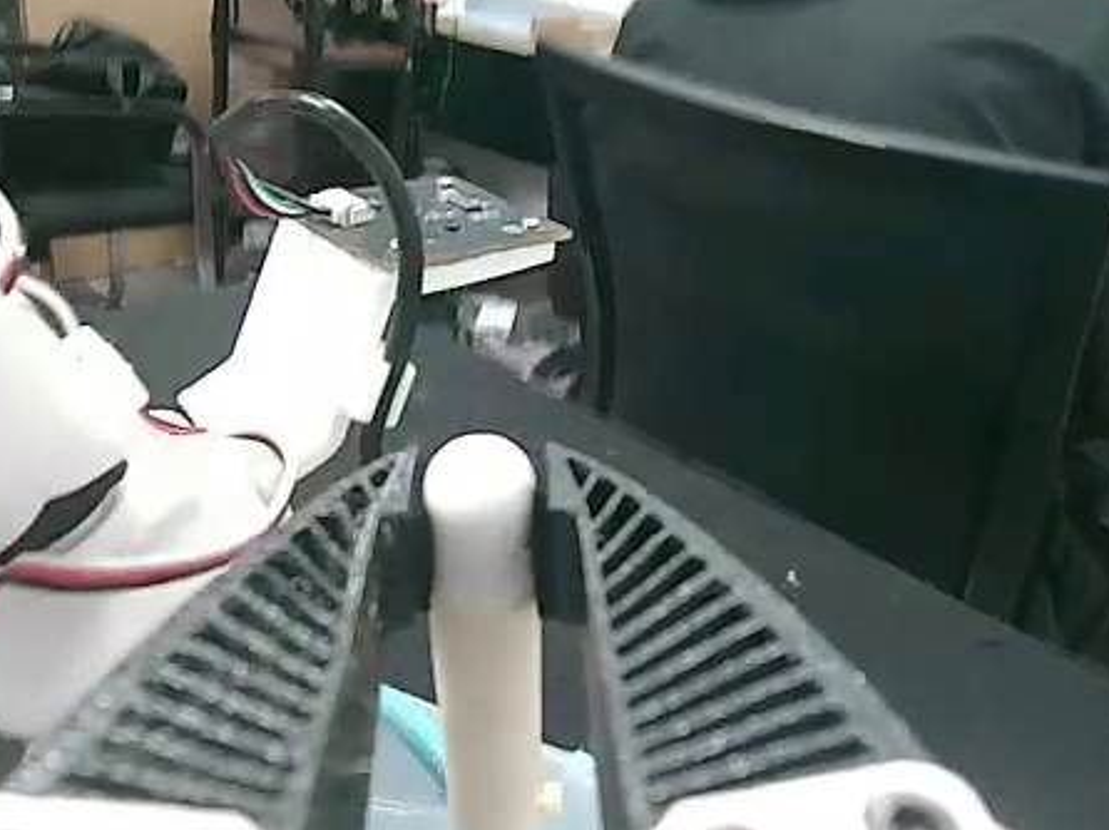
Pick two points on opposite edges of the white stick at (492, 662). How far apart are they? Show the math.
Actual size ≈ 1.2 cm
Edge pixels: (434, 664), (541, 661)
Size in pixels = √((541 − 434)² + (664 − 661)²) = 107 px
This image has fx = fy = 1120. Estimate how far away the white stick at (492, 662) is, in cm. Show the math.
Depth = focal length × actual size / size in pixels = 1120 × 1.2 / 107 = 12.6 cm
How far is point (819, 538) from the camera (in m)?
0.525
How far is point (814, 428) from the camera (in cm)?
73.7
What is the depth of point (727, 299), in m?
0.741
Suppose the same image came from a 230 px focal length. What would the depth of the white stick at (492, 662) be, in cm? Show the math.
Depth = focal length × actual size / size in pixels = 230 × 1.2 / 107 = 2.6 cm
